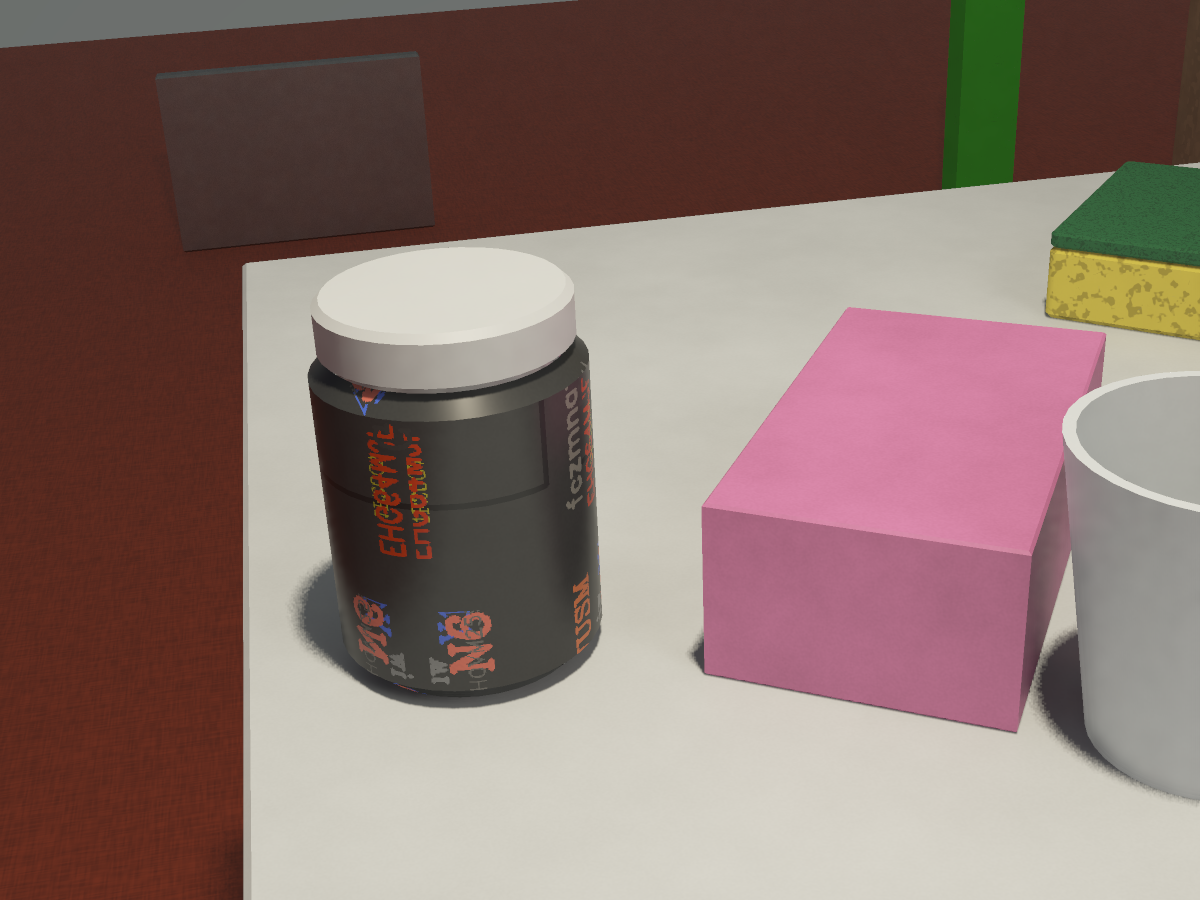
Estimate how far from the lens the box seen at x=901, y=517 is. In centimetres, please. I'd say 39 cm.
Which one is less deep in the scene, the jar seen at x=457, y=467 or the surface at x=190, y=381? The jar seen at x=457, y=467, it seems.
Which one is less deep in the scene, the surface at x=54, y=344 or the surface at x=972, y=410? Pretty sure it's the surface at x=972, y=410.
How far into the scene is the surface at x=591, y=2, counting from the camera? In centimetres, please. Looks like 469 cm.
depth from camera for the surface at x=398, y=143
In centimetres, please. About 277 cm.
